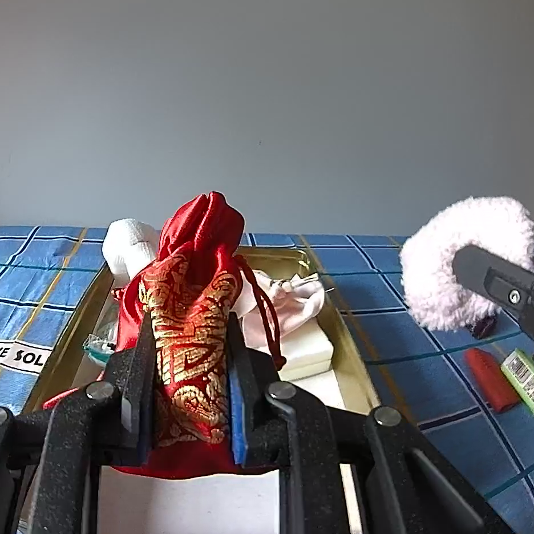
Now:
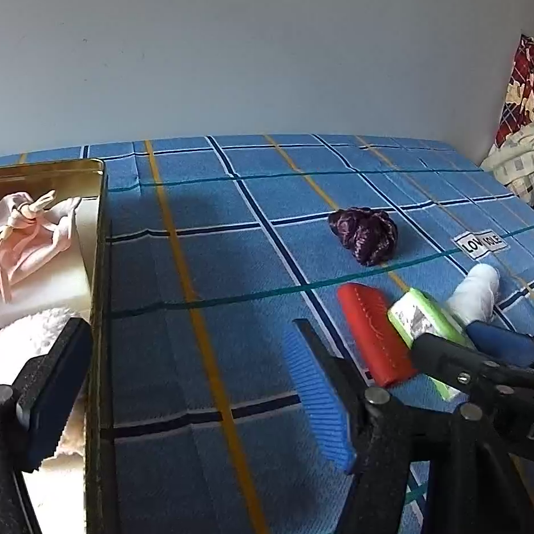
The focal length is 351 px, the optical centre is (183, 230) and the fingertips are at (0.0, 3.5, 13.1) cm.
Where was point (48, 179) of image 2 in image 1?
[258, 256]
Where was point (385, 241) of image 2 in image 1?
[491, 320]
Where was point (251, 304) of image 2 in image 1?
[413, 362]
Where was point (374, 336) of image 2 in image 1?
[493, 382]
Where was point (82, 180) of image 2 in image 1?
[290, 265]
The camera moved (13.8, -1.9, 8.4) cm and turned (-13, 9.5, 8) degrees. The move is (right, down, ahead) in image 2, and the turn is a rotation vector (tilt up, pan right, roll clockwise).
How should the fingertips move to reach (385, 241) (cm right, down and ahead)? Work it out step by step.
In image 1: (491, 320)
Lens distortion: too large to triangulate
Depth ~ 24.7 cm
Right of the camera ~ 16.1 cm
Down from the camera ~ 0.9 cm
From the fingertips = (right, down, depth) - fingertips = (16.1, 0.9, 24.7) - (0.0, 3.5, 13.1) = (16.1, -2.6, 11.6) cm
Would the fingertips close on that exact spot? no
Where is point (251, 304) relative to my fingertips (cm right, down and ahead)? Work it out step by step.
In image 1: (413, 362)
Lens distortion: too large to triangulate
Depth ~ 23.4 cm
Right of the camera ~ 4.7 cm
Down from the camera ~ 5.1 cm
From the fingertips = (right, down, depth) - fingertips = (4.7, 5.1, 23.4) - (0.0, 3.5, 13.1) = (4.7, 1.6, 10.3) cm
Would the fingertips close on that exact spot? no
